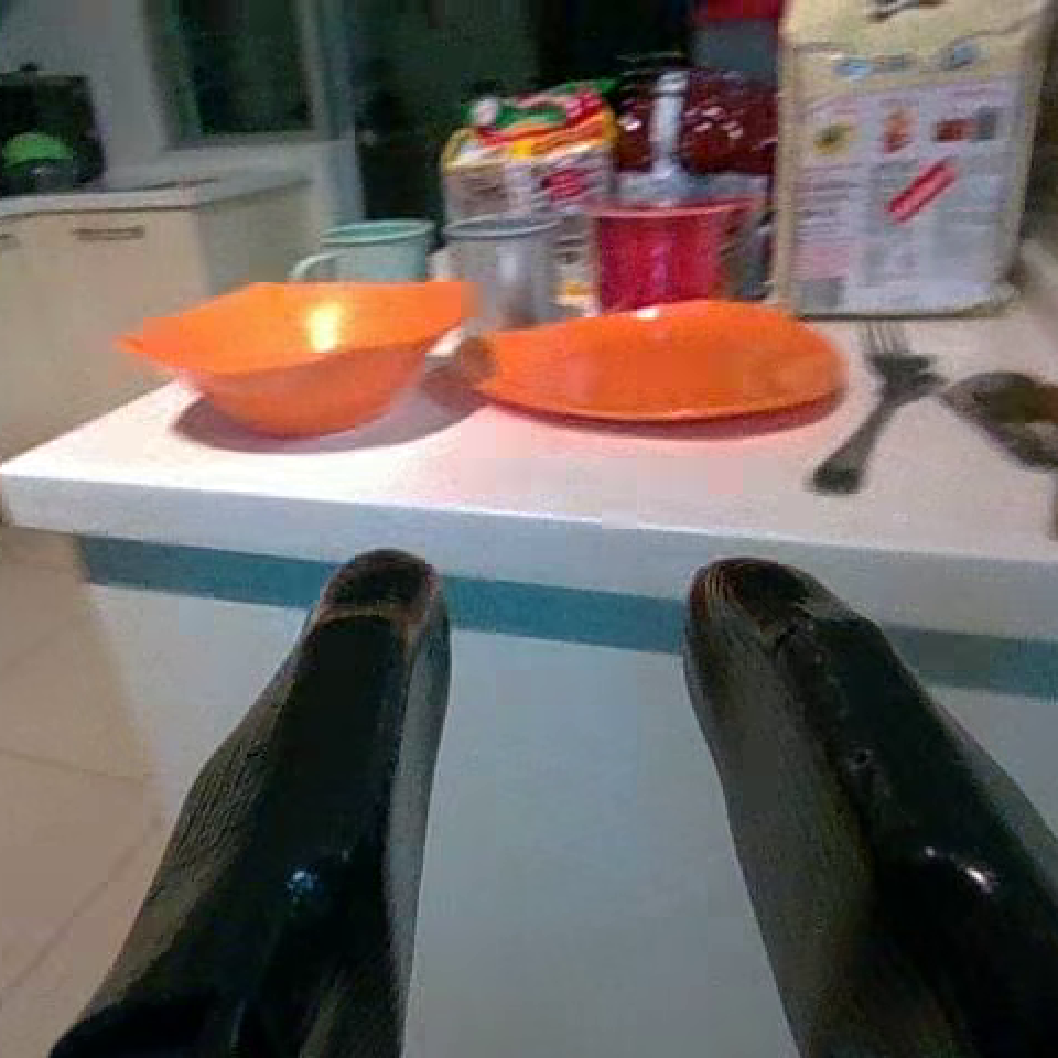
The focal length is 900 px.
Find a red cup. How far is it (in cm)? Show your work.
Position in the image: (664, 254)
Edges: (598, 260), (744, 251)
Span in the image = √((744 − 598)² + (260 − 251)²) = 146 px
Real span ≈ 10.3 cm
Depth = focal length × real span ÷ span in the image = 900 × 10.3 ÷ 146 = 63.5 cm
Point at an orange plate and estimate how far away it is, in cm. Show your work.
Position in the image: (757, 342)
Edges: (474, 385), (829, 346)
Span in the image = √((829 − 474)² + (385 − 346)²) = 357 px
Real span ≈ 20.8 cm
Depth = focal length × real span ÷ span in the image = 900 × 20.8 ÷ 357 = 52.4 cm
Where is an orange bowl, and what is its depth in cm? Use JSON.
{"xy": [292, 380], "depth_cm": 42.6}
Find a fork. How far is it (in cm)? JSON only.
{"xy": [909, 380], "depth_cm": 48.1}
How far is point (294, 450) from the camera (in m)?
0.46
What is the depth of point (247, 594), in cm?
46.9
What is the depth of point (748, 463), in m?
0.40
